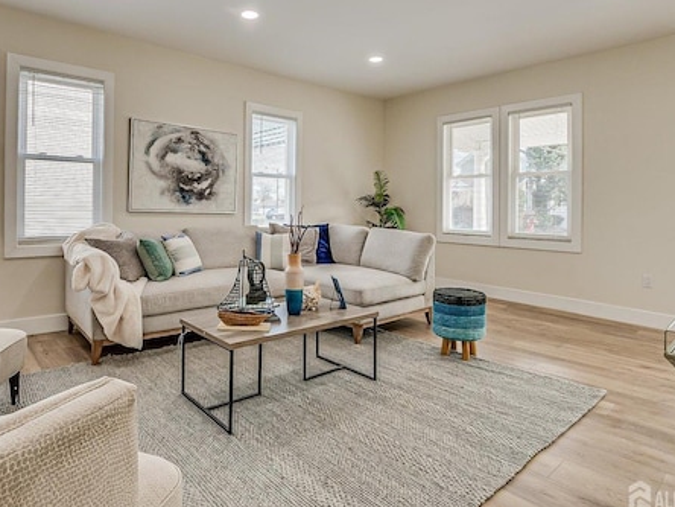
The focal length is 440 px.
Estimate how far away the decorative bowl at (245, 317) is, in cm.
228.9
